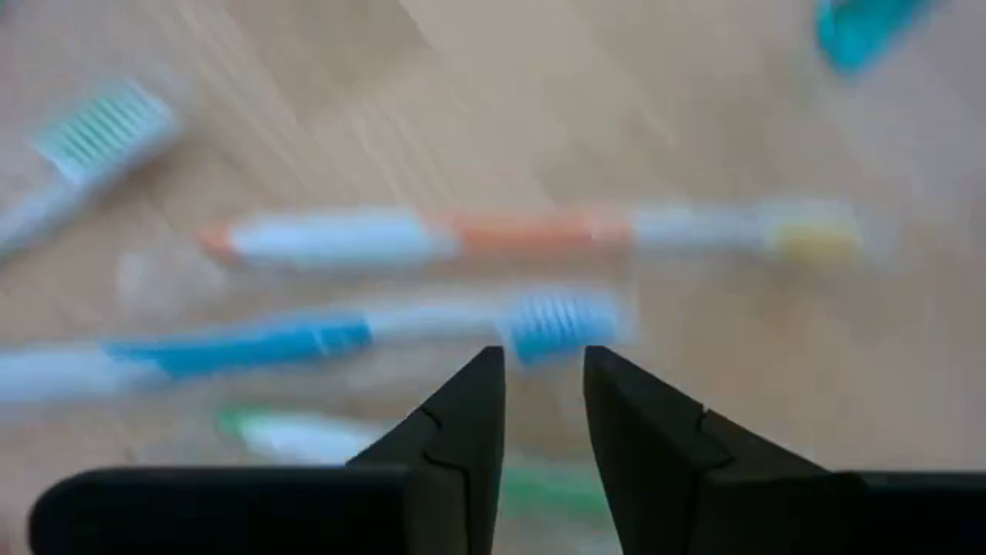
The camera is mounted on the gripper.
Query: Estimate the straight-line distance from the gripper tips to the blue-headed brush seen at (555, 324). (in meters) Digits only.
Result: 0.03
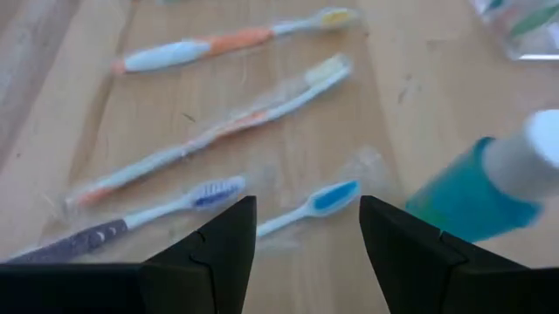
Query: Estimate the straight-line distance from the gripper tips to the small teal bottle seen at (476, 194). (in meters) Digits only.
Result: 0.06
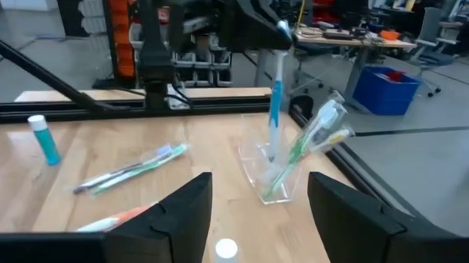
Query: Estimate the straight-line distance from the gripper tips to the toothbrushing station seen at (276, 170). (in meters) Digits only.
Result: 0.31
